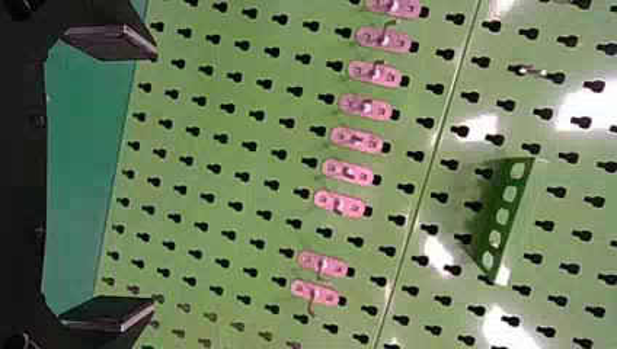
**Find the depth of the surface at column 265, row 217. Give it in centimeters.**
54.0 centimeters

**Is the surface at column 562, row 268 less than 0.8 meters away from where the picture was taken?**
yep

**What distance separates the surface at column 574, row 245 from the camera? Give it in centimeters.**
46.1 centimeters

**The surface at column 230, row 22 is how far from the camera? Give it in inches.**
20.3 inches

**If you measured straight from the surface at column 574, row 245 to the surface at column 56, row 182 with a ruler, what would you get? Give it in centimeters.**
76.9 centimeters

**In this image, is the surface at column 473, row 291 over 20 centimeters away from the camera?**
yep

